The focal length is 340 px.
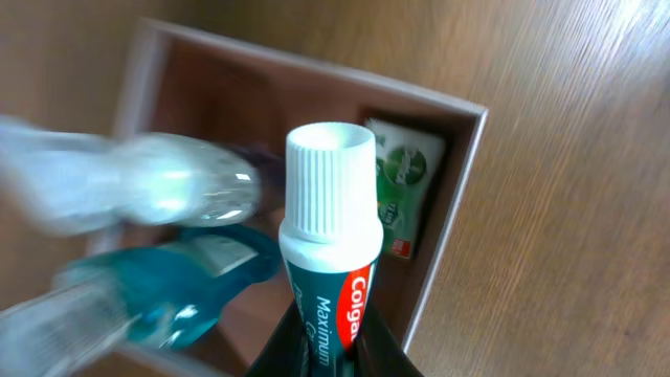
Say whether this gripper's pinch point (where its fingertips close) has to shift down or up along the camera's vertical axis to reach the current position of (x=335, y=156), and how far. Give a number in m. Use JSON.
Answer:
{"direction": "up", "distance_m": 0.039}

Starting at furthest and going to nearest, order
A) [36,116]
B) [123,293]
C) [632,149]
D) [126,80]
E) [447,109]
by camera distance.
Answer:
[36,116] > [126,80] > [632,149] > [447,109] > [123,293]

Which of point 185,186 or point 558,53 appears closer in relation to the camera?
point 185,186

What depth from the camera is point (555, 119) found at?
237mm

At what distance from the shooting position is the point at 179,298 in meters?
0.159

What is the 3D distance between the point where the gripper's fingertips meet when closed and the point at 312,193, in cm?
4.8

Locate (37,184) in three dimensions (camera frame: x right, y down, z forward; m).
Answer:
(-0.103, -0.001, 0.116)

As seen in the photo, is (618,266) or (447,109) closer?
(447,109)

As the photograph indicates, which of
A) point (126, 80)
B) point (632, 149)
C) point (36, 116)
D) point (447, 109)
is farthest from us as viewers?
point (36, 116)

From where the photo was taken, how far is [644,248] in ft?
0.759

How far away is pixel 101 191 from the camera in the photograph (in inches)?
4.97

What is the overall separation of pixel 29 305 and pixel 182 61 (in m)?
0.165

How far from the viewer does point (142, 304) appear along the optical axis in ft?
0.484

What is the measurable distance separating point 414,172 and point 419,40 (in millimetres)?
102

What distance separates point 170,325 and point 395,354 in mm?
128

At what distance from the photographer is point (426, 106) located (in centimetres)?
17.8

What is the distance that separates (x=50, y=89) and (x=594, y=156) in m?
0.460

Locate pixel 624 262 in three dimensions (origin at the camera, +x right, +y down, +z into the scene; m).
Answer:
(0.201, 0.051, 0.234)

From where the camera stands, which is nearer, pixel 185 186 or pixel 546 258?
pixel 185 186

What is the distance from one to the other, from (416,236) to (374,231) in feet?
0.573

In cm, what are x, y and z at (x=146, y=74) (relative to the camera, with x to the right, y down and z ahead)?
(-11.1, -6.7, 19.8)

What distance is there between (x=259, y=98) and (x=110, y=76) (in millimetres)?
146

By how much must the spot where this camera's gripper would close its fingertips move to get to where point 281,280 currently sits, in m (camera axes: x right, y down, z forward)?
(-0.044, 0.041, 0.183)

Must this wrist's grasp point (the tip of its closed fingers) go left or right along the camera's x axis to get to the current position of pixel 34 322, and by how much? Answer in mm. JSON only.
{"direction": "left", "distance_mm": 101}

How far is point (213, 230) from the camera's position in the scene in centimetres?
22.9

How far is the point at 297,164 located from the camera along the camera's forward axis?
6.2 centimetres

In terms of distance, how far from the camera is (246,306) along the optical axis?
0.946ft
